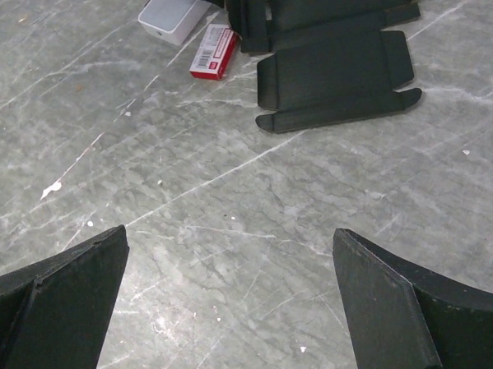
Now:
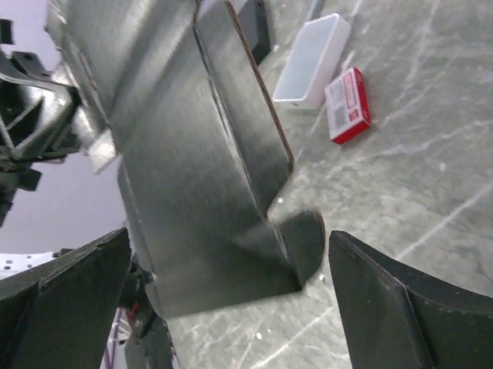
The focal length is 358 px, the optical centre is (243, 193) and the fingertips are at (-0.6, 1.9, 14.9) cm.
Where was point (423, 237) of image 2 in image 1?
[242, 164]
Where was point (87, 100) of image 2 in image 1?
out of view
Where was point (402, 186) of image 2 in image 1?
[234, 128]
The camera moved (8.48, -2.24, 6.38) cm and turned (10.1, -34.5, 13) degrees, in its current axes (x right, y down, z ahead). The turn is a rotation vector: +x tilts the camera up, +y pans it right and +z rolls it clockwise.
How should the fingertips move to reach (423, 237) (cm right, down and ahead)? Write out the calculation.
In image 1: (242, 164)
Lens distortion: small
With the camera's turn undone = (242, 164) rotated by (-10.1, 34.5, -13) degrees = (486, 202)
Parallax in x = 486 − 423 = 63 px
Pixels from centre = 486 − 243 = 243 px
Depth = (focal length × move right − pixels from centre × move ahead) ÷ parallax = (358 × 8.48 − 243 × 6.38) ÷ 63 = (3035.84 − 1550.34) ÷ 63 = 1485.5 ÷ 63 = 23.6 cm
Right of the camera = (x − centre x) × depth ÷ focal length = (423 − 243) × 23.6 ÷ 358 = 11.9 cm
Down from the camera = (y − centre y) × depth ÷ focal length = (237 − 193) × 23.6 ÷ 358 = 2.9 cm
Offset = (right, down, depth) − fingertips = (11.9, 2.9, 23.6) − (-0.6, 1.9, 14.9) = (12.5, 1.0, 8.7) cm
Would closing now pinch that exact spot? no
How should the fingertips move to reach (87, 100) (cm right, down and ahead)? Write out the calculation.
In image 1: out of view, so can't triangulate
Estimated depth ≈ 23.6 cm
Right of the camera = (x − centre x) × depth ÷ focal length = (87 − 243) × 23.6 ÷ 358 = -10.3 cm
Down from the camera = (y − centre y) × depth ÷ focal length = (100 − 193) × 23.6 ÷ 358 = -6.1 cm
Offset = (right, down, depth) − fingertips = (-10.3, -6.1, 23.6) − (-0.6, 1.9, 14.9) = (-9.7, -8.0, 8.7) cm
Would closing now pinch that exact spot? no
